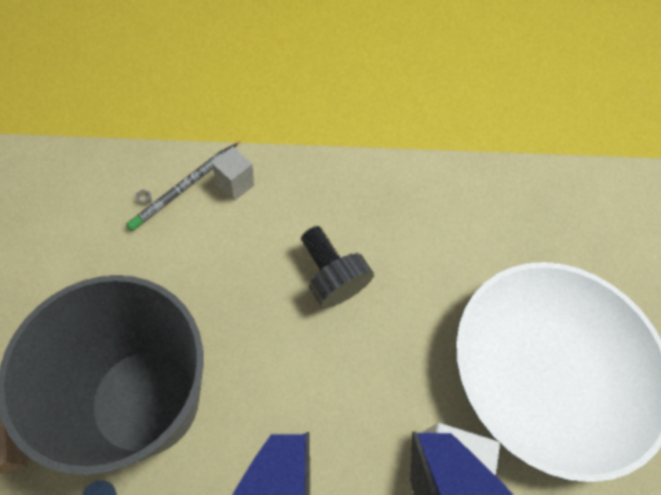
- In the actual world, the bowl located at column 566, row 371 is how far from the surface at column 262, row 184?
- ~23.0 cm
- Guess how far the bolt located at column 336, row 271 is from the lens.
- ~30.7 cm
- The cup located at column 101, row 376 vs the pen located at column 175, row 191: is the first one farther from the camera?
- no
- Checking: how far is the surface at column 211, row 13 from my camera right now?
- ~139.4 cm
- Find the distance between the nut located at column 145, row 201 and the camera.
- ~35.3 cm
